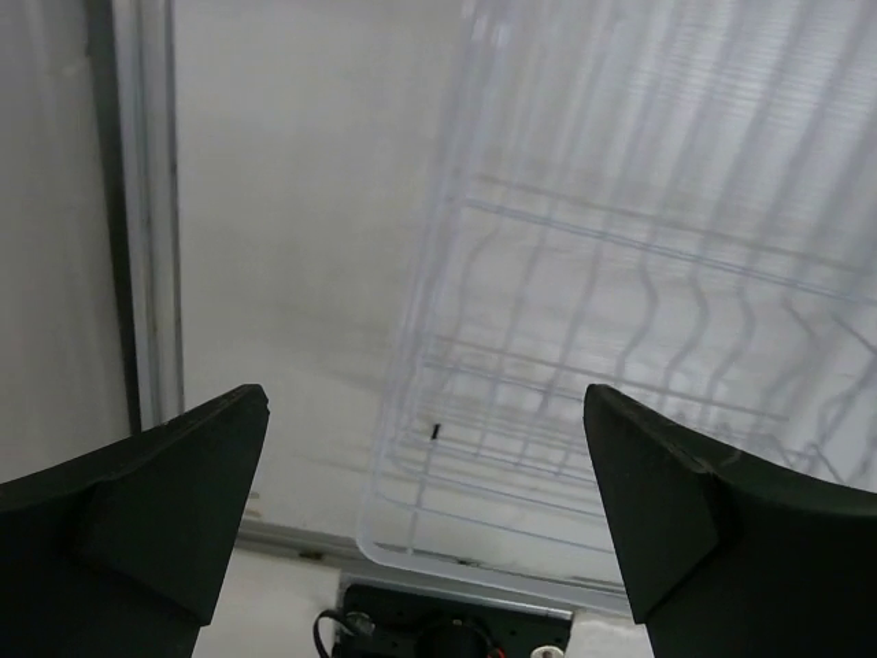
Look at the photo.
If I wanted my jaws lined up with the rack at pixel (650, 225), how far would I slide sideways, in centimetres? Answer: Right by 13.5 cm
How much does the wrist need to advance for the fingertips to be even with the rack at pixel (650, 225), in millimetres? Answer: 180 mm
